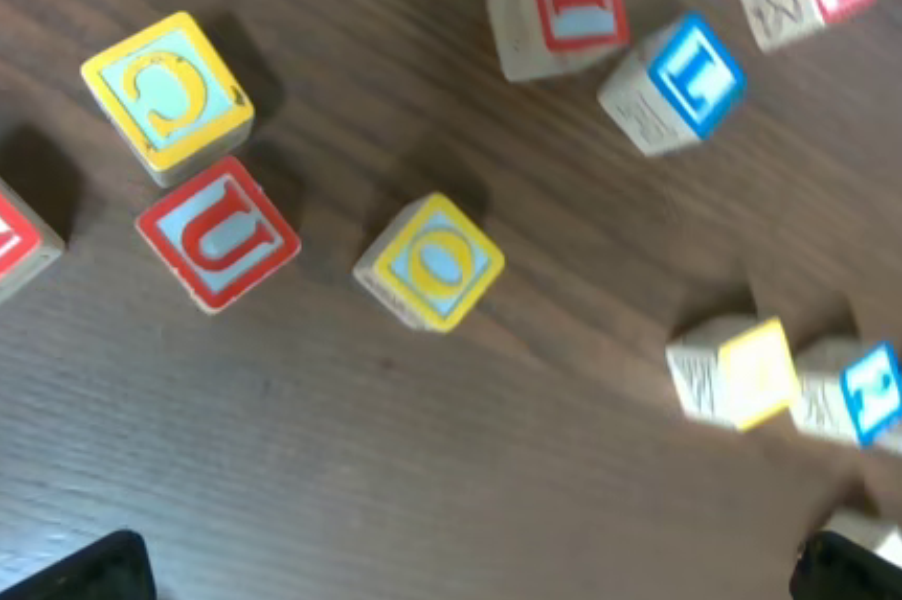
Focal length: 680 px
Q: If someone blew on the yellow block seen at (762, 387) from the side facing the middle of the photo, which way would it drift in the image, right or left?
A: Right
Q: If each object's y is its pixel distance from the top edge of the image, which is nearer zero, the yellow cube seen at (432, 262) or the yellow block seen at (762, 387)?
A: The yellow cube
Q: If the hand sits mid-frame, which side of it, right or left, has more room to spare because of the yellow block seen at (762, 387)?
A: Left
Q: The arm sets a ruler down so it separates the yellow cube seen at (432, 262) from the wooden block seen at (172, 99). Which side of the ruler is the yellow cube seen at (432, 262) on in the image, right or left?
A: Right
